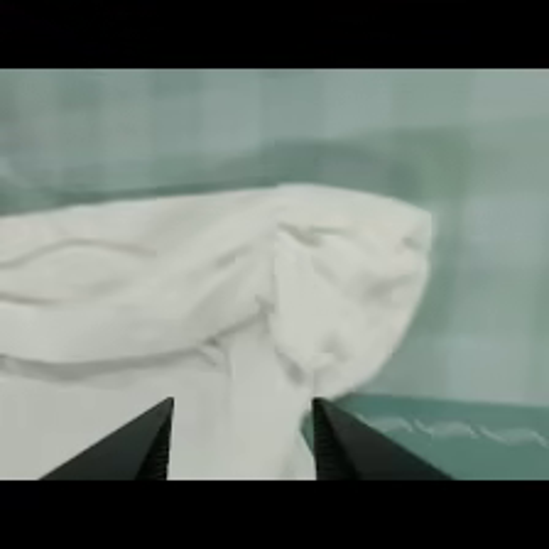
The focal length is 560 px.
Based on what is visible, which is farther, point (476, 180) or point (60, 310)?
point (60, 310)

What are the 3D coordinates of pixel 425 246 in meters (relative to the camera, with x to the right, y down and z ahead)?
(0.107, -0.034, 0.321)

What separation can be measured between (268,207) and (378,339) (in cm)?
10.7

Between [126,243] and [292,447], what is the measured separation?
0.183 meters

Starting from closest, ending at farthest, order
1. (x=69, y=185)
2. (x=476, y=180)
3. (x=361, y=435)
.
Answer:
(x=361, y=435), (x=476, y=180), (x=69, y=185)

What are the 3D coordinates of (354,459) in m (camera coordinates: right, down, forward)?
(0.031, 0.041, 0.149)

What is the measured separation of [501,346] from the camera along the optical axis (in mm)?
316

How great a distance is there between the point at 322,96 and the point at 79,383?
275mm

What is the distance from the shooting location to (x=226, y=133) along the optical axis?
35.7 cm

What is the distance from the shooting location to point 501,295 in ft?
1.017

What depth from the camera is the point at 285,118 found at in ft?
1.113

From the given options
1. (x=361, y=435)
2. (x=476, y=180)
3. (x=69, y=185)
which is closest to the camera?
(x=361, y=435)

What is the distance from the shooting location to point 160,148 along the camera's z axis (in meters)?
0.379

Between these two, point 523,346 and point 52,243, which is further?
point 52,243

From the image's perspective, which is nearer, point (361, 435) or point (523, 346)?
point (361, 435)

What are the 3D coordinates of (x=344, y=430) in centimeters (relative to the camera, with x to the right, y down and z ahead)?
(3.1, 3.7, 16.4)

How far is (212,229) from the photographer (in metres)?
0.372

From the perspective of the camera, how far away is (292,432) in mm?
371

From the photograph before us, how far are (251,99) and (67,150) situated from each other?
149 millimetres

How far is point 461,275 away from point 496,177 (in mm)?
55

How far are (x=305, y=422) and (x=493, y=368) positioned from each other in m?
0.120

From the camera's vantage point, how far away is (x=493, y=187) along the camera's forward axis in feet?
0.984

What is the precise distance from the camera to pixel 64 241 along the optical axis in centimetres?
42.0
